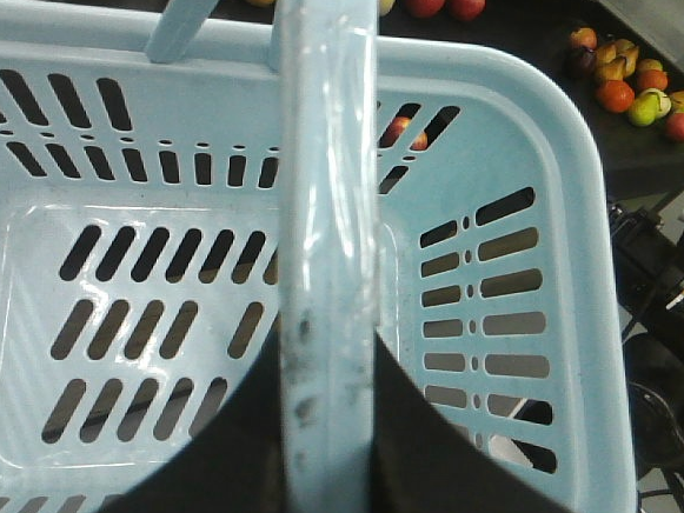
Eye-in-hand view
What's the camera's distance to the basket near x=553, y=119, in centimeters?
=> Roughly 21.6 cm.
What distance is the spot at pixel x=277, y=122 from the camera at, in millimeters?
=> Roughly 241 mm.
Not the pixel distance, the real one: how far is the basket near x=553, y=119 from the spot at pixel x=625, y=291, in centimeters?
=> Roughly 29.0 cm.
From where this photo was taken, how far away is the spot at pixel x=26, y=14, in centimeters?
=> Roughly 17.9 cm.
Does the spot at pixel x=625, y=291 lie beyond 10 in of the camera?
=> Yep.
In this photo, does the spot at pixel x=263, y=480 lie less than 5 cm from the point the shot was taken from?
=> Nope.
